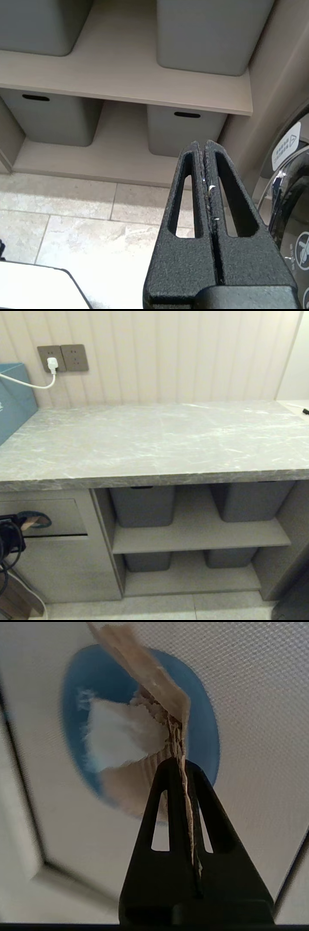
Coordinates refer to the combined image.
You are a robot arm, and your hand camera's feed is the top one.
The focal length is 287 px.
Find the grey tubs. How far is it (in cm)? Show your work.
Position in the image: (177, 128)
Endpoints: (148, 129), (218, 137)
Span in the image = √((218 - 148)² + (137 - 129)²) = 70 px
Physical span ≈ 23.1 cm
Distance = focal length × physical span / span in the image = 287 × 23.1 / 70 = 94.7 cm
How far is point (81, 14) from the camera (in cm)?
74.6
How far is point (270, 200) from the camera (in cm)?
51.5
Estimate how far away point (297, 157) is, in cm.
43.2
